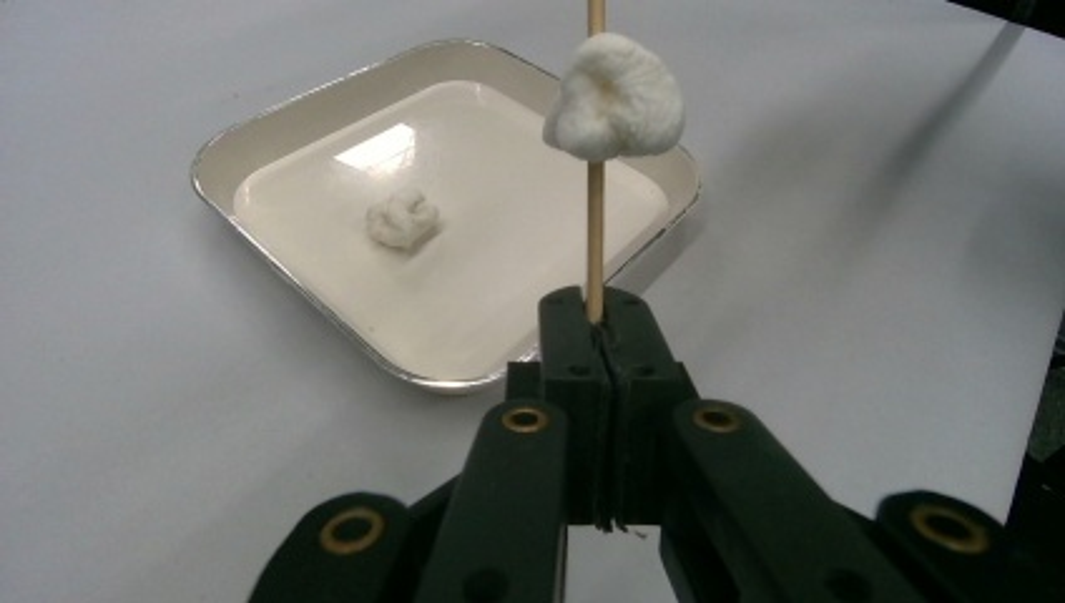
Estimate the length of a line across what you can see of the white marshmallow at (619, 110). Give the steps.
Real size ~ 1.8 cm
Endpoints: (599, 158), (645, 52)
Size in the image = sqrt((645 - 599)**2 + (158 - 52)**2) = 116 px
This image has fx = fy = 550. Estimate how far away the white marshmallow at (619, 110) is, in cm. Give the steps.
Distance = focal length * real size / size in the image = 550 * 1.8 / 116 = 8.5 cm
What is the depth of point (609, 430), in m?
0.080
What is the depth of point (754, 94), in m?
0.292
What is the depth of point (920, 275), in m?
0.217
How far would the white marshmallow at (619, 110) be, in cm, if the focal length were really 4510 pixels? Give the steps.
Distance = focal length * real size / size in the image = 4510 * 1.8 / 116 = 70.0 cm
